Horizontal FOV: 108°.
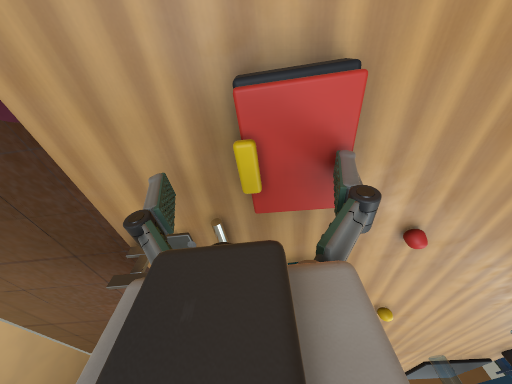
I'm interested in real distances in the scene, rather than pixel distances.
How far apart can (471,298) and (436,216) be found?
34.6 cm

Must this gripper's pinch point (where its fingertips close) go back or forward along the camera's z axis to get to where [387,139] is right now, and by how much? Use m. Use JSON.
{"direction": "forward", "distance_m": 0.026}

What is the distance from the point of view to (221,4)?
4.89 inches

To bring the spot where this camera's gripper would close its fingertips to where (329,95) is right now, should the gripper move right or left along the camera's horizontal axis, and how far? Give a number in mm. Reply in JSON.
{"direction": "right", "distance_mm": 55}

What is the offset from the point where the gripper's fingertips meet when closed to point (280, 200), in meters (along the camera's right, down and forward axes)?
(0.029, 0.024, 0.027)

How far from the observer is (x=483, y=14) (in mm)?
129

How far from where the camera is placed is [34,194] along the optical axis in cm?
115.8

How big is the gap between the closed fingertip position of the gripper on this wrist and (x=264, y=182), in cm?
2.0

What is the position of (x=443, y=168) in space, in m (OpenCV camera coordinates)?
(0.207, -0.026, 0.205)

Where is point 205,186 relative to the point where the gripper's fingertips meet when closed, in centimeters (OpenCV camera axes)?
(-5.3, 0.9, 5.7)

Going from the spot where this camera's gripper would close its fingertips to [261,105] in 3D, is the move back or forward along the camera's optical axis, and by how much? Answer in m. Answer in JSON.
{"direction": "back", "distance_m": 0.026}

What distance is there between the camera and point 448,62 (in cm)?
14.6

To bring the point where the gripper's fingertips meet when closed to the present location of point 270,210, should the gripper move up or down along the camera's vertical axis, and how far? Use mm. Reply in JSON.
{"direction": "down", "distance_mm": 35}

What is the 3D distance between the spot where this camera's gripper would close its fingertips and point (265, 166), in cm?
1.5

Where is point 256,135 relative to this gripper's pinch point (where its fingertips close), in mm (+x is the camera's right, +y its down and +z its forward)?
(5, -29, -13)

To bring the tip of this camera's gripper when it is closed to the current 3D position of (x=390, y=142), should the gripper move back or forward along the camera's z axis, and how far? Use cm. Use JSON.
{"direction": "forward", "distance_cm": 2.8}

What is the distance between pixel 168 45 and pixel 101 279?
7.798 feet

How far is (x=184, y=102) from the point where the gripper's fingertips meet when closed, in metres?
0.084

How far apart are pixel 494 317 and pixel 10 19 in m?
0.971

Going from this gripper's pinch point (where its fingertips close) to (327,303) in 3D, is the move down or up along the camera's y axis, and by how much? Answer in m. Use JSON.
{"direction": "down", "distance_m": 0.045}
